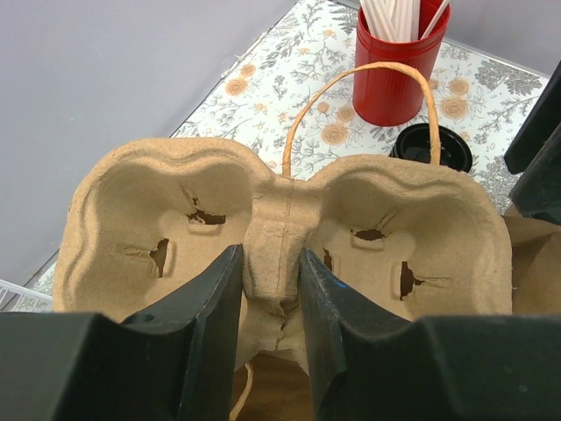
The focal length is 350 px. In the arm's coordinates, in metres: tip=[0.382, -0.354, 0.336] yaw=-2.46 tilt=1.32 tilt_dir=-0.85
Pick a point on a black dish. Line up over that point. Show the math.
Black dish: pixel (412, 146)
Where the gripper would land: (270, 255)
Error right in the picture: about 0.138 m
Error up in the picture: about 0.210 m
Picture right, in the arm's axes = (cos(yaw), sin(yaw)) = (cos(-2.46), sin(-2.46)) = (-0.777, -0.630)
Picture up, in the arm's axes = (-sin(yaw), cos(yaw)) = (0.630, -0.777)
Move = error right * picture right + error up * picture up = 0.138 * (-0.777, -0.630) + 0.210 * (0.630, -0.777) = (0.025, -0.250) m
New position = tip + move = (0.382, -0.354) + (0.025, -0.250) = (0.407, -0.604) m
Length of the move = sqrt(0.025^2 + (-0.250)^2) = 0.251 m
Lined up to begin with (within 0.02 m)? 0.251 >= 0.02, so no
